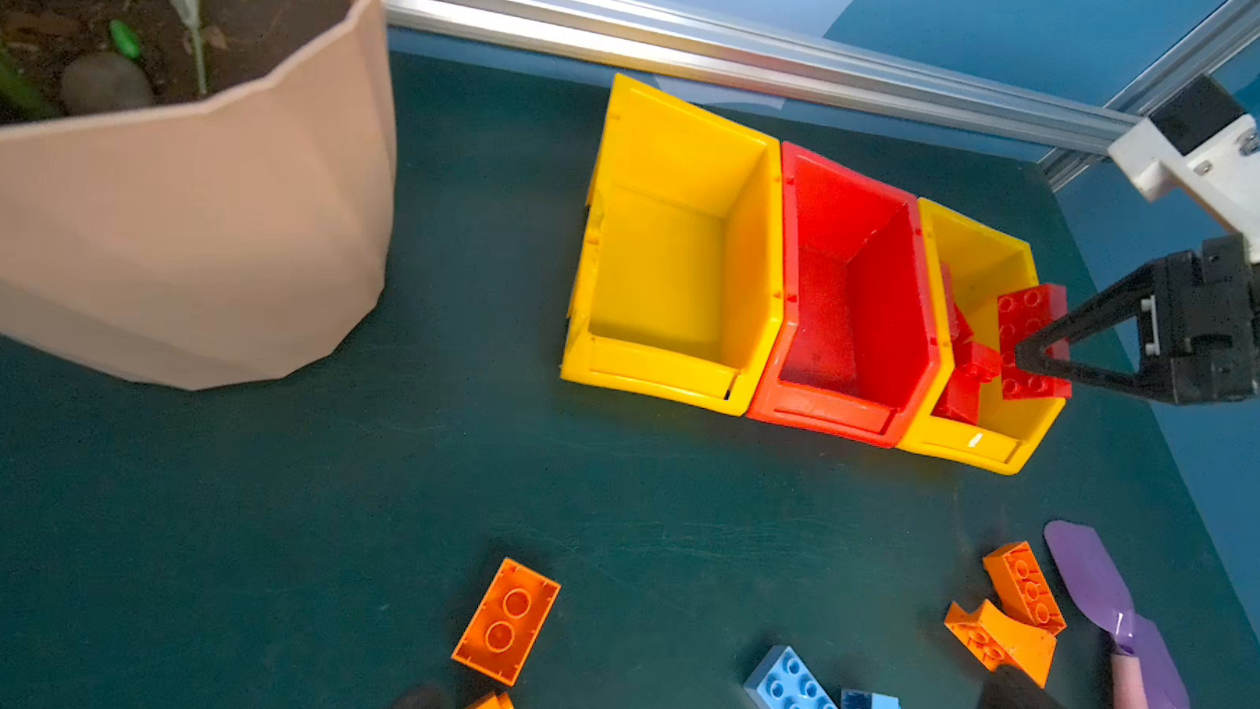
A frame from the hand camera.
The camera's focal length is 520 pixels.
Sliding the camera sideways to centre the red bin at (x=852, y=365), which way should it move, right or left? right
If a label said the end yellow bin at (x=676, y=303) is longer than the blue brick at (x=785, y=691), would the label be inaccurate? no
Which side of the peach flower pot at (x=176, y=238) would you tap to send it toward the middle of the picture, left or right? left
